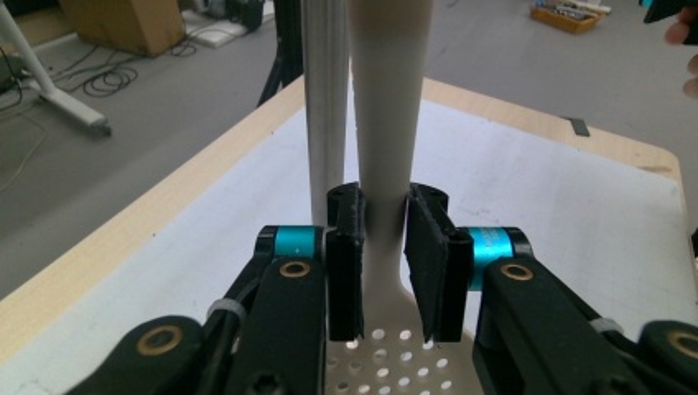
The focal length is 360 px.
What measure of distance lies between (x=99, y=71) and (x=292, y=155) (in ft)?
6.048

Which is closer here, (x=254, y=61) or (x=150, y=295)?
(x=150, y=295)

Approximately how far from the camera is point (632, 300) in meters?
0.345

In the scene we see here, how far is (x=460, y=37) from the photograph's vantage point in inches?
90.75

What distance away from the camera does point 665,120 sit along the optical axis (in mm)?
1742

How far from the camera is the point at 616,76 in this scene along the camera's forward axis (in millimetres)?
2037

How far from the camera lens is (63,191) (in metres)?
1.226

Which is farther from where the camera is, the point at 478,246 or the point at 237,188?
the point at 237,188

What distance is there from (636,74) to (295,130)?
7.937ft

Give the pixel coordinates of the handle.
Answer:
[387, 99]

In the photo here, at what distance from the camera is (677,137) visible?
5.424 ft

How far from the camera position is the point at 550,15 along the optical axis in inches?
99.52

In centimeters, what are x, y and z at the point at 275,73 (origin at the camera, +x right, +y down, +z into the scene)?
(-28.1, -47.6, 136.5)

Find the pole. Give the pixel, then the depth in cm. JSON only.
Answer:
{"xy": [325, 99], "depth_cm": 15.0}

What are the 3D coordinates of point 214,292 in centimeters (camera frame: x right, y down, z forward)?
(-12.4, 8.7, 32.8)

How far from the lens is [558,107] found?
1.779m

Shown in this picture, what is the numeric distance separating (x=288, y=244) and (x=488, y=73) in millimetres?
2179

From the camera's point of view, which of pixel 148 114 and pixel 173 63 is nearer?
pixel 148 114

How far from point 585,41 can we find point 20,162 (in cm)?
311.1
